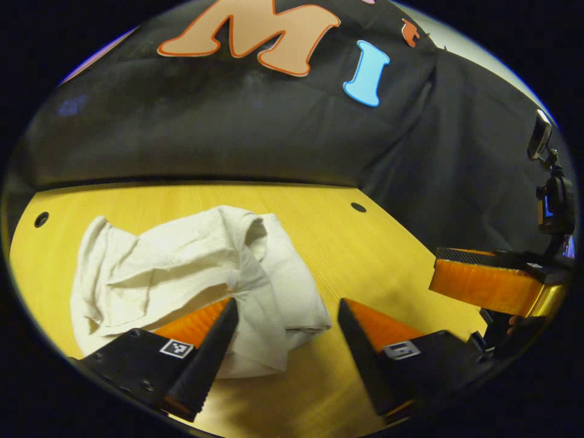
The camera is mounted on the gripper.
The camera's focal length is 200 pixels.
1. I'd like the distance from the camera to the yellow tabletop at (389, 255). Measure in cm.
about 40.1 centimetres
2. Is it the point at (215, 129) or the point at (198, 198) that's farther from the camera?
the point at (198, 198)
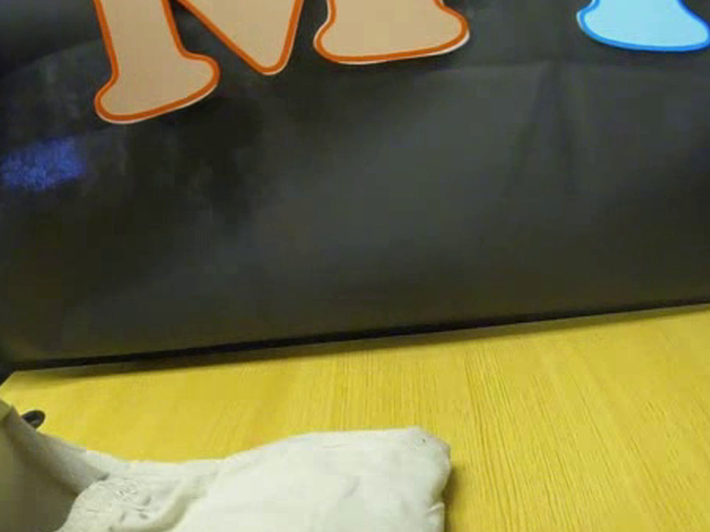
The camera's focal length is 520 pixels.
3. I'd like the distance from the camera to the gathered waistband at (109, 510). Measure in cm.
about 30.2 centimetres
4. Is it the point at (269, 0) or the yellow wooden table at (644, 479) that's farther from the camera?
the point at (269, 0)
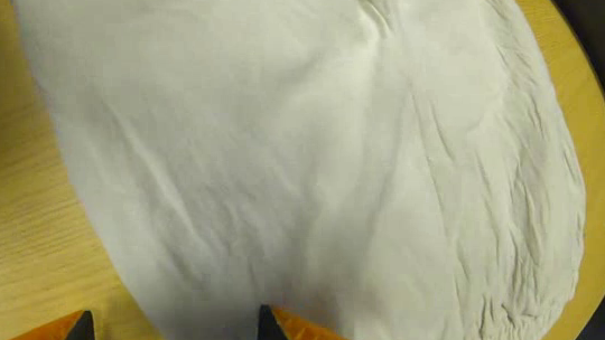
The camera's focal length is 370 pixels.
5. I'd like the distance from the camera to the point at (377, 111). Measure in cm.
about 16.5 centimetres
6. Is it the point at (213, 268) or the point at (338, 176) that's farther from the camera?
the point at (338, 176)
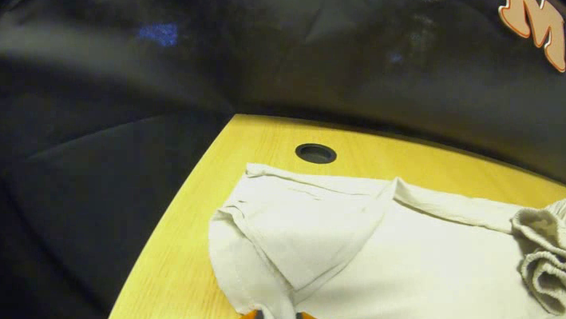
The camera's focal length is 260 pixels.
7. I'd like the distance from the camera to the yellow wooden table at (152, 303). Measure in cm.
about 12.5 centimetres
8. Is it the point at (484, 243) or the point at (239, 74) that's farther from the camera?
the point at (239, 74)
